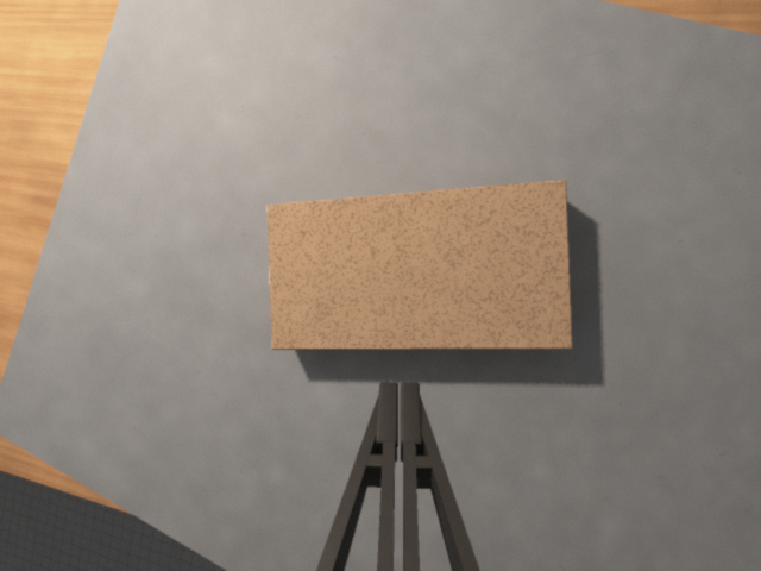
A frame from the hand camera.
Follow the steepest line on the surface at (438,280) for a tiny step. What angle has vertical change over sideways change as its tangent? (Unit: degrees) 0°
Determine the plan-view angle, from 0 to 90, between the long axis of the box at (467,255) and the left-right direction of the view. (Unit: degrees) 2°
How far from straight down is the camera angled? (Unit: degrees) 12°
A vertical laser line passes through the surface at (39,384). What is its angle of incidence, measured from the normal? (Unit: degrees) 0°
